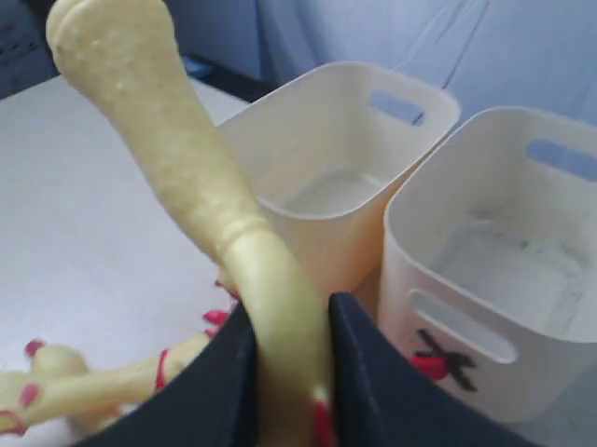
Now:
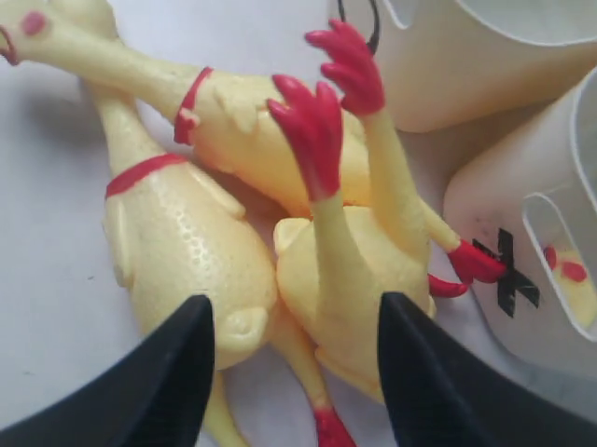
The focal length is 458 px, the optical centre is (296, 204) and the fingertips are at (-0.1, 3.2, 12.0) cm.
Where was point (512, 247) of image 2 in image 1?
[432, 339]
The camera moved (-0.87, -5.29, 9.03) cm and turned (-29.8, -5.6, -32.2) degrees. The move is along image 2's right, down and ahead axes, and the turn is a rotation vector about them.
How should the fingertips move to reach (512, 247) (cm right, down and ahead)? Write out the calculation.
Same point in image 1: (432, 339)
Lens distortion: small
Without the rotation = (432, 339) rotated by (29.8, 5.6, 32.2) degrees = (446, 171)
Disparity in y = 171 - 247 = -76 px
Pixels from centre = 171 - 204 = -33 px
Depth = (focal length * move down - pixels from centre * move ahead) / disparity = (458 * (-5.29) - (-33) * 9.03) / (-76) = (-2422.82 - (-297.99)) / (-76) = -2124.83 / (-76) = 28.0 cm
Right of the camera ~ 13.0 cm
Down from the camera ~ 2.6 cm
From the fingertips = (right, down, depth) - fingertips = (13.0, 2.6, 28.0) - (-0.1, 3.2, 12.0) = (13.1, -0.6, 16.0) cm
Between the fingers? no
